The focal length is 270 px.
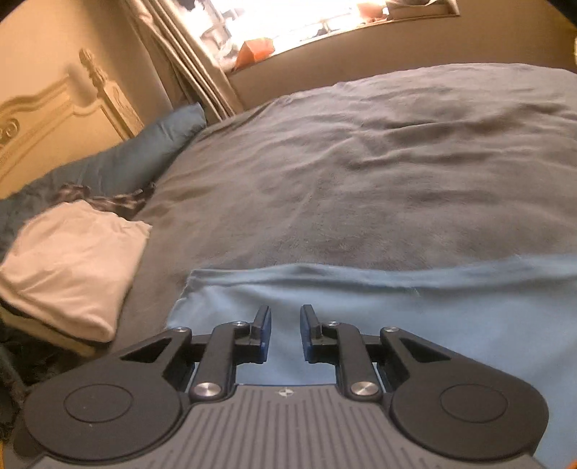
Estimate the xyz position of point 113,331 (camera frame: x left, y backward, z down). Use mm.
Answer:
(252, -315, 119)

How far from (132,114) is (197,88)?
395 mm

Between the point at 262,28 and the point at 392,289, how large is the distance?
2288 mm

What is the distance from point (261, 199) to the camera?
1.282 feet

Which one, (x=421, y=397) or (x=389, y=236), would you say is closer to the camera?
(x=421, y=397)

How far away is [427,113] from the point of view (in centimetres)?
38.0

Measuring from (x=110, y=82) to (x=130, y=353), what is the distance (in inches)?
63.32

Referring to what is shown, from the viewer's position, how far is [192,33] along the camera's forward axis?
3.820 ft

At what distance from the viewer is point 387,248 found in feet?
0.776

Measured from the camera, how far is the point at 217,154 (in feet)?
2.162

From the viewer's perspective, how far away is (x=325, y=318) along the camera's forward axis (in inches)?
8.23

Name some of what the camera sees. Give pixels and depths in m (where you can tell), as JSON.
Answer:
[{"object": "curtained window", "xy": [288, 25]}, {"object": "dark patterned cloth", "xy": [105, 198], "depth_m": 0.586}, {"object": "carved headboard", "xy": [54, 115]}, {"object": "blue cloth", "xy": [414, 318], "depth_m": 0.178}]

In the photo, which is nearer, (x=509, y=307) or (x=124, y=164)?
(x=509, y=307)

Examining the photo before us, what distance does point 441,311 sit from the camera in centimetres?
17.2

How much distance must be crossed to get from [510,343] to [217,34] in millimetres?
2471

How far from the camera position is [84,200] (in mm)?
493

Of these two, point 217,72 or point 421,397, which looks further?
point 217,72

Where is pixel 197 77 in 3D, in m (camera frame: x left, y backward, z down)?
(0.519, -1.256, -0.977)
